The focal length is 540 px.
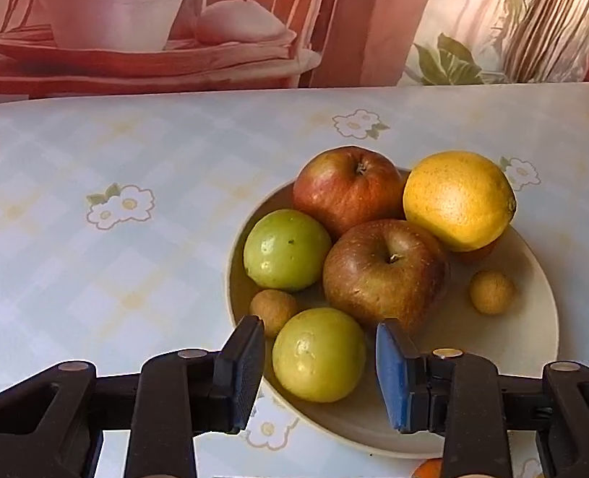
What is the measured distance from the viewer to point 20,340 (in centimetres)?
26.8

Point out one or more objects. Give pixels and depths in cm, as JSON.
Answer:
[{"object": "plate", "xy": [537, 328], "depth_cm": 30.1}, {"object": "green fruit", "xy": [318, 355], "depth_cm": 24.2}]

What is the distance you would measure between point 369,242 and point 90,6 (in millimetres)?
354

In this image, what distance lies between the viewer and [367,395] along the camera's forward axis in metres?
0.278

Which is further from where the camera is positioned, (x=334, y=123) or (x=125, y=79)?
(x=125, y=79)

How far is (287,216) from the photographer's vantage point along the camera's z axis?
0.953 feet

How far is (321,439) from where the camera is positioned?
263mm

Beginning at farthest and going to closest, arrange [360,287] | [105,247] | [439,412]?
[105,247] → [360,287] → [439,412]

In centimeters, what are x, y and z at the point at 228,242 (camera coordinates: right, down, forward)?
(-4.1, 0.2, 33.4)

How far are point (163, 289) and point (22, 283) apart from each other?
86mm

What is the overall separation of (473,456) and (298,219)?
227 mm

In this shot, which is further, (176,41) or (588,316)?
(176,41)

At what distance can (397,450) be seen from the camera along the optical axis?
9.43 inches

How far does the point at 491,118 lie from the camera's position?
0.468m

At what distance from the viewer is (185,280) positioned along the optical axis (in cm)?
31.2

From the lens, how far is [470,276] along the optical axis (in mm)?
336

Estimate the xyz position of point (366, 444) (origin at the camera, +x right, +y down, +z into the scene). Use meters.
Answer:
(0.033, 0.098, 0.242)
